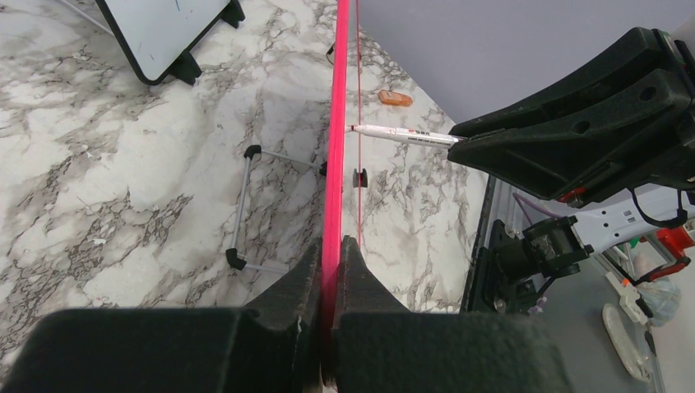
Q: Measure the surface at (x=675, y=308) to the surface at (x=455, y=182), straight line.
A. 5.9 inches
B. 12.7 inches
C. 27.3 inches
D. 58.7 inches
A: C.
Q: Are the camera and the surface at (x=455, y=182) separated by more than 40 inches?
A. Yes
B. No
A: B.
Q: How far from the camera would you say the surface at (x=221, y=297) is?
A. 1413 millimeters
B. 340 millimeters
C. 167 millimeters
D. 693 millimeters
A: B.
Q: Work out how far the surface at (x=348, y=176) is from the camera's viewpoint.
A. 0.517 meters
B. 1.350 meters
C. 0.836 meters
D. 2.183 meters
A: A.
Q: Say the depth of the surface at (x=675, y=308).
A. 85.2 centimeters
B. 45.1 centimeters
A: A.
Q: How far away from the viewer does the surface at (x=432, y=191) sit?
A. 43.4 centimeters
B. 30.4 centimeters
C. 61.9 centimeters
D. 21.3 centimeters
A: C.
